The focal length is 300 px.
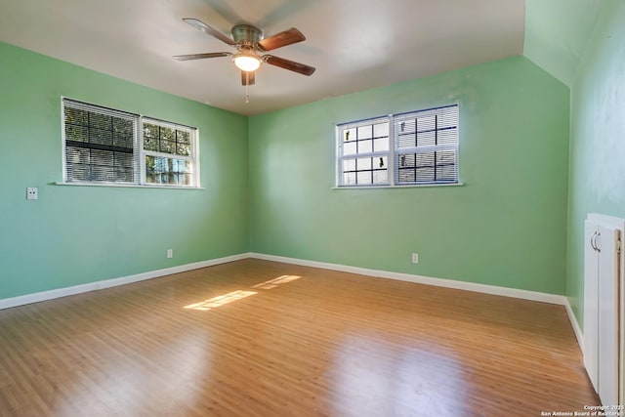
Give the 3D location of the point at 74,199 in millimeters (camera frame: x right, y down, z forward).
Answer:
(-2811, -104, 3525)

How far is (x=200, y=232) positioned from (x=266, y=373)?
347 centimetres

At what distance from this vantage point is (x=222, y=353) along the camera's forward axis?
2.16m

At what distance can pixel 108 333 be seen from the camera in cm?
248

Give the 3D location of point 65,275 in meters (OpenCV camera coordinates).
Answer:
(-2.86, 0.78, 3.46)

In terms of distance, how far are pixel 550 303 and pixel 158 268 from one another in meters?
4.89

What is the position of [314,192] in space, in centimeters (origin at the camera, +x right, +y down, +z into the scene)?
(4, -26, 495)

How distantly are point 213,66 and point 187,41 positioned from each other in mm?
569

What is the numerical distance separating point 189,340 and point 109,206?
96.0 inches

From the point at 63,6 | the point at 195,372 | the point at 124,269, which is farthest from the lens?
the point at 124,269

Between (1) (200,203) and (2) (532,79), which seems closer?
(2) (532,79)

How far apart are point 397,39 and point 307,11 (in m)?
0.98

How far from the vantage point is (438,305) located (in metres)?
3.12

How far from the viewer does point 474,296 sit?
3383 mm

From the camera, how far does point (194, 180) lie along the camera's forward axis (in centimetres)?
488

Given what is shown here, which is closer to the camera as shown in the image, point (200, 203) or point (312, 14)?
point (312, 14)

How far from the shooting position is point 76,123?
3566 mm

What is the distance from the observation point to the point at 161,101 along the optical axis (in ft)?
14.2

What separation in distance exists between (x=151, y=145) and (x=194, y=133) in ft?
2.45

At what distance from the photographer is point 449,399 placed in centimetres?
163

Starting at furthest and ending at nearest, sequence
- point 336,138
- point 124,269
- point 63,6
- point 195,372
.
point 336,138 > point 124,269 > point 63,6 > point 195,372

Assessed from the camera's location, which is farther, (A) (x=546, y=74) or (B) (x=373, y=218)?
(B) (x=373, y=218)

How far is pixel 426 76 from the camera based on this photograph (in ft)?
12.5
